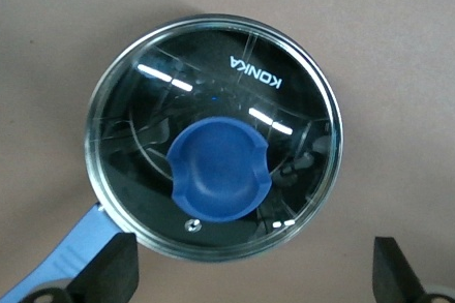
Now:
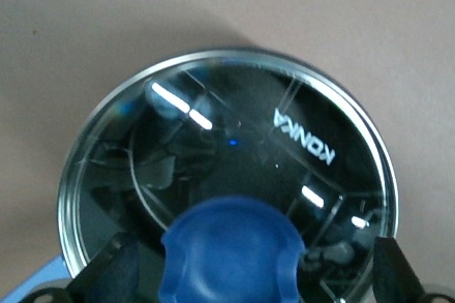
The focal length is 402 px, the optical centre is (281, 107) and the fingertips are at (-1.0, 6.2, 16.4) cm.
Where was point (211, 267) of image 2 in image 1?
[206, 172]
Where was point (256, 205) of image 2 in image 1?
[230, 121]
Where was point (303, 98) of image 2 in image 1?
[260, 51]
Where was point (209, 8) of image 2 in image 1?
out of view
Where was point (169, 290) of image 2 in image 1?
[179, 193]
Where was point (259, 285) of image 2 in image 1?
[242, 179]
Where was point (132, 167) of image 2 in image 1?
[134, 133]
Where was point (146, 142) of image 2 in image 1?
[143, 112]
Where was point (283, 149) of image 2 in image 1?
[253, 95]
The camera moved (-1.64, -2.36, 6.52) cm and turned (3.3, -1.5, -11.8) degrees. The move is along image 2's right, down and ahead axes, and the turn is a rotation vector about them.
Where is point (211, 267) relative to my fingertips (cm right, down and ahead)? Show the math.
In image 1: (206, 172)
Lens distortion: small
Without the rotation = (206, 172) rotated by (-3.3, 1.5, 11.8) degrees = (202, 180)
Disparity in y = 180 - 267 = -87 px
Pixels from centre = 180 - 107 = 73 px
Depth = (focal length * move down - pixels from centre * move ahead) / disparity = (402 * (-2.36) - 73 * 6.52) / (-87) = (-948.72 - 475.96) / (-87) = -1424.68 / (-87) = 16.4 cm
Right of the camera = (x - centre x) * depth / focal length = (211 - 281) * 16.4 / 402 = -2.9 cm
Down from the camera = (y - centre y) * depth / focal length = (267 - 107) * 16.4 / 402 = 6.5 cm
From the fingertips = (right, down, depth) - fingertips = (-2.9, 6.5, 16.4) - (-1.0, 6.2, 16.4) = (-1.9, 0.3, 0.0) cm
Between the fingers? yes
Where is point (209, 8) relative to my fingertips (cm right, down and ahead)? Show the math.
In image 1: out of view, so can't triangulate
Depth ~ 26.5 cm
Right of the camera = (x - centre x) * depth / focal length = (209 - 281) * 26.5 / 402 = -4.7 cm
Down from the camera = (y - centre y) * depth / focal length = (8 - 107) * 26.5 / 402 = -6.5 cm
From the fingertips = (right, down, depth) - fingertips = (-4.7, -6.5, 26.5) - (-1.0, 6.2, 16.4) = (-3.7, -12.7, 10.1) cm
Between the fingers? no
